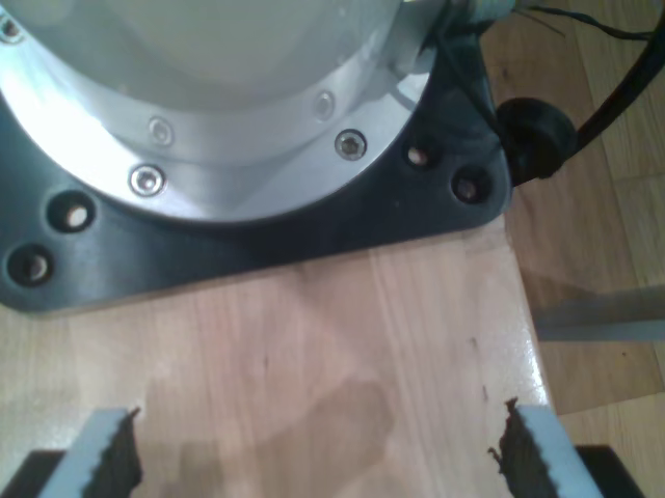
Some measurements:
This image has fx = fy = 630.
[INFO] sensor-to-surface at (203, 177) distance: 17 centimeters
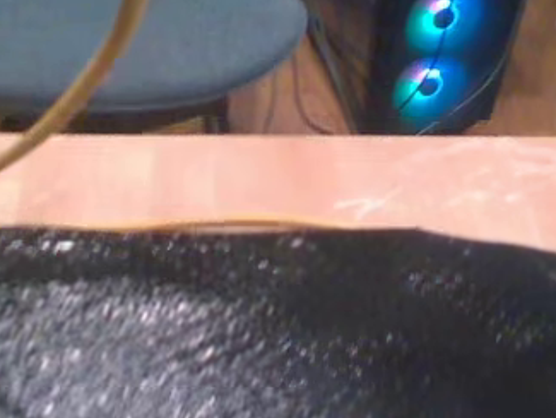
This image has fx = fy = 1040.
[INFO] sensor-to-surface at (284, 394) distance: 49 centimeters
